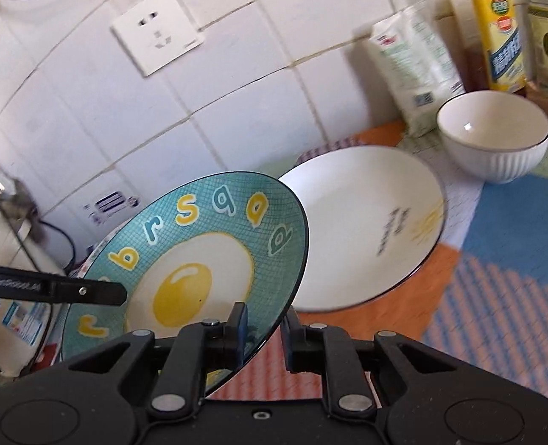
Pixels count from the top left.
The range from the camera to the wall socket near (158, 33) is 12.3 inches.
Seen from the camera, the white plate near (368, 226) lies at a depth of 11.1 inches.
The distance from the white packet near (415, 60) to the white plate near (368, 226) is 8.0 inches.
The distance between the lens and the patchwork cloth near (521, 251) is 7.7 inches.
